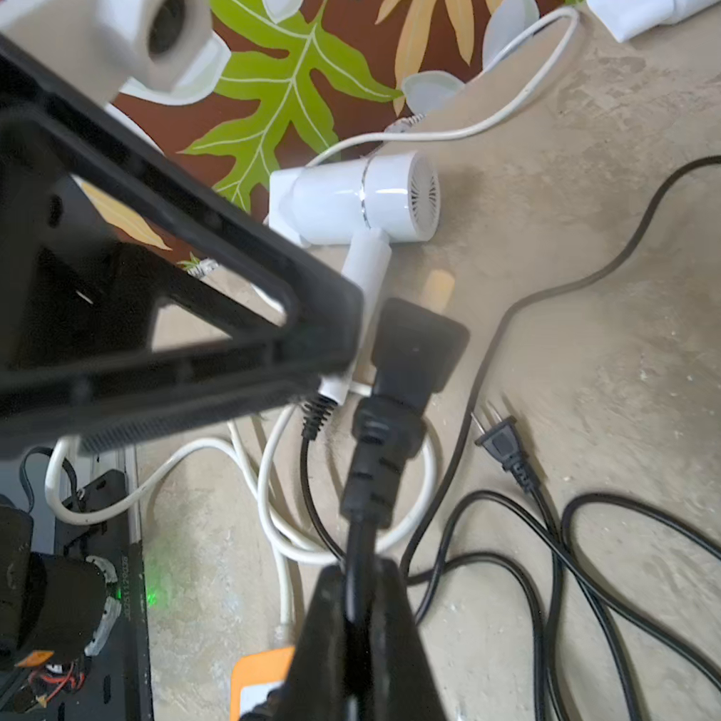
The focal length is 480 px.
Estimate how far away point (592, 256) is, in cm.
33.4
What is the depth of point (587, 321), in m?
0.314
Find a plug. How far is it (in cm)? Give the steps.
Position in the image: (502, 439)
Edge pixels: (474, 411), (534, 469)
Span in the image = sqrt((534 - 474)**2 + (469 - 411)**2) = 83 px
Actual span ~ 5.0 cm
Depth = focal length * actual span / span in the image = 480 * 5.0 / 83 = 28.9 cm
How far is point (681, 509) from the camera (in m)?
0.246
